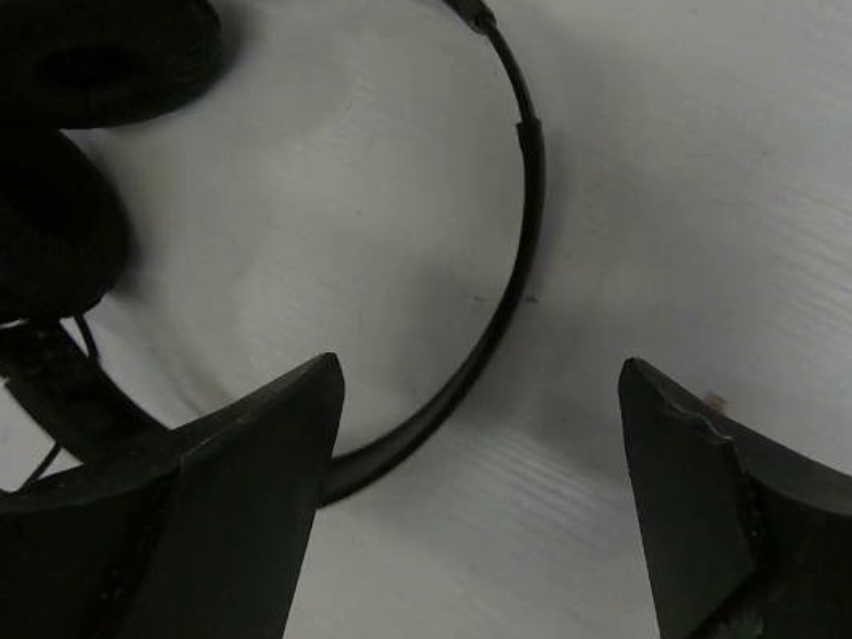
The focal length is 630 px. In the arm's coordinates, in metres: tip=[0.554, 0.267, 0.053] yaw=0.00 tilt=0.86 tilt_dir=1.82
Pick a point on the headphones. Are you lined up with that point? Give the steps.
Headphones: at (106, 23)
Where the gripper would land, going straight down: (508, 358)
Gap right in the image ≈ -0.083 m
Gap up in the image ≈ 0.080 m
Image right, in the arm's axes = (cos(yaw), sin(yaw)) = (cos(0.00), sin(0.00)) = (1.000, 0.000)
Image up, in the arm's axes = (-sin(yaw), cos(yaw)) = (0.000, 1.000)
Move = gap right · image right + gap up · image up = -0.083 · (1.000, 0.000) + 0.080 · (0.000, 1.000) = (-0.083, 0.080) m
Goal = tip + move = (0.554, 0.267) + (-0.083, 0.080) = (0.471, 0.347) m
Length of the move = √((-0.083)² + 0.080²) = 0.115 m
Lined up (within 0.02 m)? 0.115 ≥ 0.02, so no
